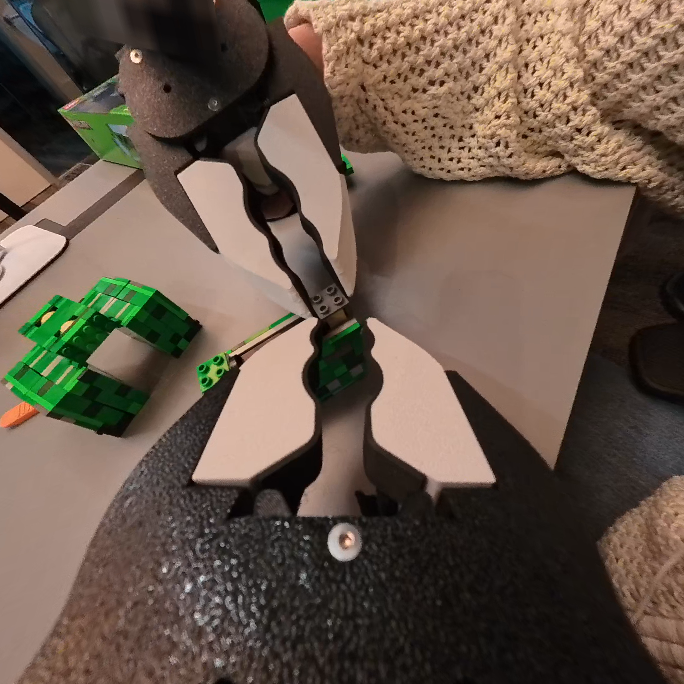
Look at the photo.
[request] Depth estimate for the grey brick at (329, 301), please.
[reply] Approx. 14.3 cm.
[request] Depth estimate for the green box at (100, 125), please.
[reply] Approx. 40.5 cm.
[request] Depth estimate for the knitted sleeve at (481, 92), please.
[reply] Approx. 19.7 cm.
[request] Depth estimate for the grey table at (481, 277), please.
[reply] Approx. 19.7 cm.
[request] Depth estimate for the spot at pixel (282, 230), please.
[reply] Approx. 28.2 cm.
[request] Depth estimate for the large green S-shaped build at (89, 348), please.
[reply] Approx. 17.9 cm.
